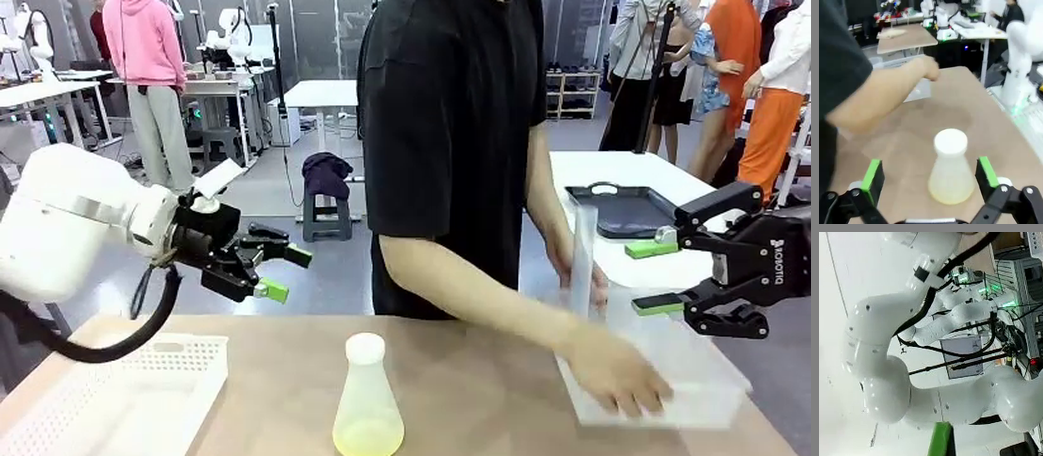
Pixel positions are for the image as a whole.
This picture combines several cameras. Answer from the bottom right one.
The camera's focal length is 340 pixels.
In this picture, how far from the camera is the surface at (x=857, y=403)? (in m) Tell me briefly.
The depth is 4.81 m.
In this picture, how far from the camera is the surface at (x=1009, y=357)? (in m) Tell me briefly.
The depth is 2.15 m.
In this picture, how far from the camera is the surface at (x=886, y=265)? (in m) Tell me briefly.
The depth is 4.47 m.
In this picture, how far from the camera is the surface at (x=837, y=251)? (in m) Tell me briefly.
The depth is 4.34 m.
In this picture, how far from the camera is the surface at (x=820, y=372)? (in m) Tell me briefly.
The depth is 4.65 m.
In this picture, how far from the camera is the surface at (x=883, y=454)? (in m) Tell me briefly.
The depth is 3.95 m.
